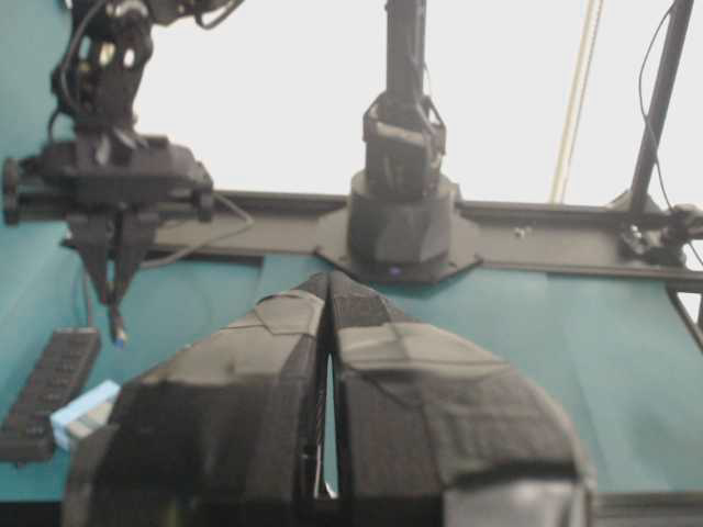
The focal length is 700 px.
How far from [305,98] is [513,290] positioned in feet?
2.71

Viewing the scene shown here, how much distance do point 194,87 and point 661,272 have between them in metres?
1.02

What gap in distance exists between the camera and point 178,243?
87.5 cm

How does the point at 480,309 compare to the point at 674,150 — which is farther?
the point at 674,150

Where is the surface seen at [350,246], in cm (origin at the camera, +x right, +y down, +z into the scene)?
(2.2, 0.2, 82.7)

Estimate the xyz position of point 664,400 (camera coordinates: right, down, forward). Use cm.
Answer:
(29.4, 13.9, 62.7)

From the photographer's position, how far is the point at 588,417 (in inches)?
23.67

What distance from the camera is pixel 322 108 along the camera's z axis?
1.49 metres

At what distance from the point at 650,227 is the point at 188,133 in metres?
0.98

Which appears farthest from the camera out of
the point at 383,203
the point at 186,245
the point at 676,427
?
the point at 186,245

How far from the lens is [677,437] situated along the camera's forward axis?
23.08 inches

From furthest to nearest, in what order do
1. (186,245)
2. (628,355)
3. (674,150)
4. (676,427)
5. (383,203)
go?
(674,150), (186,245), (383,203), (628,355), (676,427)

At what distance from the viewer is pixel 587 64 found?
1399 millimetres

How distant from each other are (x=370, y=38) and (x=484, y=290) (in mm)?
790

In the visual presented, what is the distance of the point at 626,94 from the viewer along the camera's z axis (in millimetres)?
1435

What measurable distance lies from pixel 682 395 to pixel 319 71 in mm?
1017

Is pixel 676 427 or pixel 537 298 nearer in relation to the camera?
pixel 676 427

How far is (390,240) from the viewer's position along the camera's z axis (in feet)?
2.59

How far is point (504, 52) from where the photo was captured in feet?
4.62

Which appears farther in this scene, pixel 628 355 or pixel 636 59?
pixel 636 59

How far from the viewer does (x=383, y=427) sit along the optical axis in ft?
0.23

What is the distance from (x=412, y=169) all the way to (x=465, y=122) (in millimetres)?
765

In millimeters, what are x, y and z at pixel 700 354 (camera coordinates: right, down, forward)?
(358, 108, 690)
